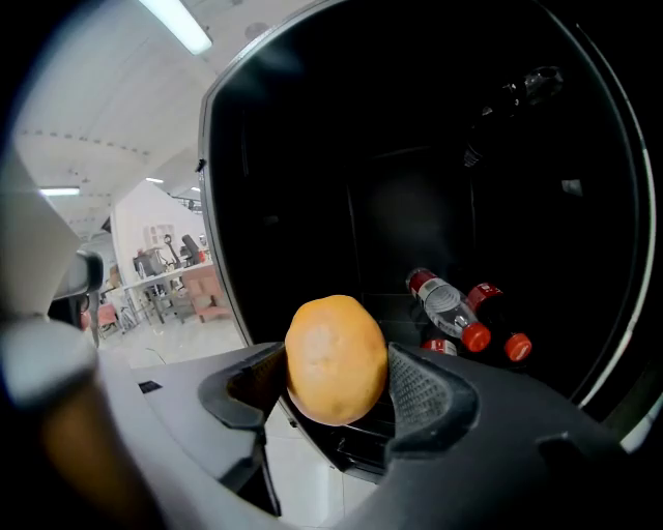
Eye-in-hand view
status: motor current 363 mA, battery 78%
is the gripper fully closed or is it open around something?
partly open, around a round fruit

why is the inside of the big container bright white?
it isn't white, the inside of the container is black.

The surface at (226, 310) or the orange @ (335, 357), farther from camera?
The surface at (226, 310)

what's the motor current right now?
the motor current is 363 mA.

Need the closer of the spot @ (415, 155) and the surface at (196, 326) to the camera.
The spot @ (415, 155)

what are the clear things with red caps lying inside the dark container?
plastic bottles

